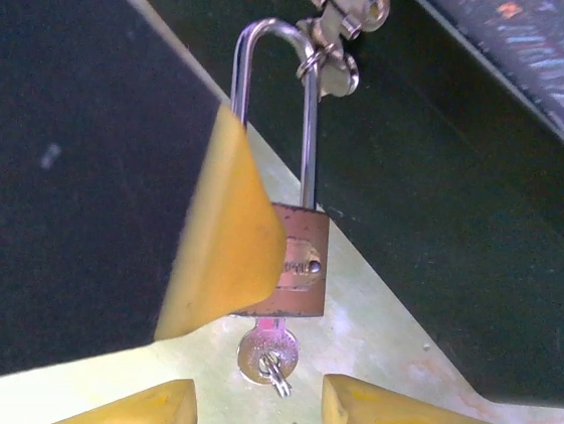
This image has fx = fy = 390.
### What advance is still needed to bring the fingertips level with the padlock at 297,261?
0.4 inches

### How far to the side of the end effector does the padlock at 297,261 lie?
right 0.3 inches

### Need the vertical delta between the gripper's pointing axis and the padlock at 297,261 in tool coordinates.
up 1.2 inches

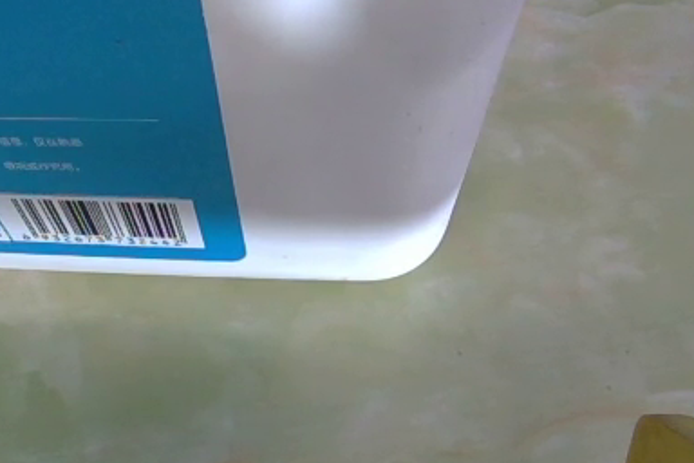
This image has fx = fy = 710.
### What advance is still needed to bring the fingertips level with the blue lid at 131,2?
1.6 inches

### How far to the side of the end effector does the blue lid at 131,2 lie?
left 0.9 inches

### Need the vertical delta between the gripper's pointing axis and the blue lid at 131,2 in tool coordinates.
up 2.0 inches

